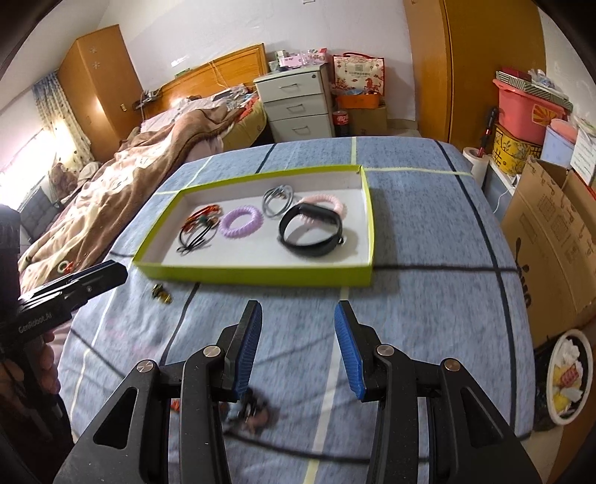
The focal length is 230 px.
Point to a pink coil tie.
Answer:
[328,203]

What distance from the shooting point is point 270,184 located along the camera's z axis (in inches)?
11.72

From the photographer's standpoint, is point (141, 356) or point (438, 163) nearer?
point (141, 356)

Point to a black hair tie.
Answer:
(196, 238)

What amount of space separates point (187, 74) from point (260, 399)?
2241 millimetres

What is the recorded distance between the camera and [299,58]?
1.14 meters

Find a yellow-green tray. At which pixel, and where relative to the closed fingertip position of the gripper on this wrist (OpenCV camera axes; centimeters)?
[261, 276], offset (-3.2, -1.3, 6.8)

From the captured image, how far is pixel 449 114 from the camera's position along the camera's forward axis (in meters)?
0.70

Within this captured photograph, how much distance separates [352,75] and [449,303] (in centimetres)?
157.7

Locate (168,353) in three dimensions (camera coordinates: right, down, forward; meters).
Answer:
(-0.125, 0.101, 0.182)

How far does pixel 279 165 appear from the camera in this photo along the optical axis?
35.7cm

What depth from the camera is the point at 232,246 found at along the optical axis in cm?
25.6

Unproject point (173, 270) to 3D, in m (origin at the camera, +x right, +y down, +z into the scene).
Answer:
(-0.130, 0.021, 0.218)

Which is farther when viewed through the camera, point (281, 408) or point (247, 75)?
point (247, 75)

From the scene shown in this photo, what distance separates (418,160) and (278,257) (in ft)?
0.84

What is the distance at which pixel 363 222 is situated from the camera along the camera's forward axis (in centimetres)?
23.6

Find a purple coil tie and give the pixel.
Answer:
(241, 222)

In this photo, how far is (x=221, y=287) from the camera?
0.727ft

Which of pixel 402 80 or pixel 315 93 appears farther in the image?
pixel 402 80

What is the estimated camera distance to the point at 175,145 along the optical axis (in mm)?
740

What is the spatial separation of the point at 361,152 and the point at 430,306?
26.6 cm

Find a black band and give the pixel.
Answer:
[311, 233]
